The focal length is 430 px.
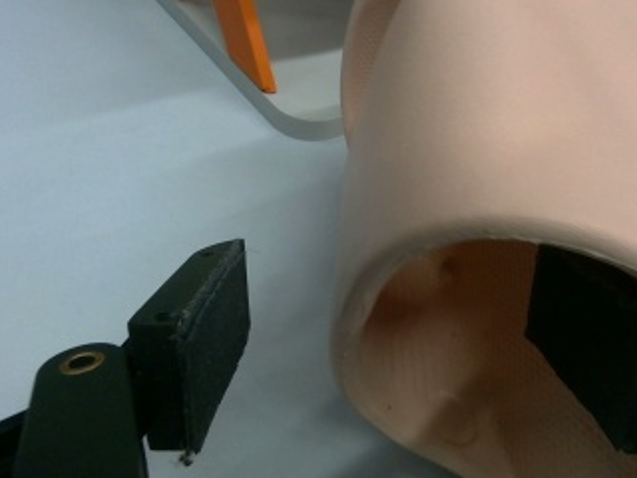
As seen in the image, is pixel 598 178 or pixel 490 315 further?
pixel 490 315

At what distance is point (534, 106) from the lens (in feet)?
0.224

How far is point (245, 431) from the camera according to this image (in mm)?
131

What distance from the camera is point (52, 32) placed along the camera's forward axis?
253mm

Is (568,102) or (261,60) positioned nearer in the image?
(568,102)

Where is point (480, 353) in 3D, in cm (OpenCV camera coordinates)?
(4.4, 3.1, 11.4)

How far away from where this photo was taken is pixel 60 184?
7.22 inches

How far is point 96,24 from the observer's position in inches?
10.41

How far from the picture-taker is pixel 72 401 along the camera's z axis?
60mm

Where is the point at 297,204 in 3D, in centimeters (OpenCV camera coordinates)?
(-0.9, -1.5, 19.1)

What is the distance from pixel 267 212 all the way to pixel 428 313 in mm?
91

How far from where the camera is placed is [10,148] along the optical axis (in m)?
0.193

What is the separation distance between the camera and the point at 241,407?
0.135 meters

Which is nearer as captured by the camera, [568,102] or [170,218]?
[568,102]

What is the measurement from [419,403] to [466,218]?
0.184 ft

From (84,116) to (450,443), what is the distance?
0.684 ft

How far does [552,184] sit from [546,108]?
0.61 inches
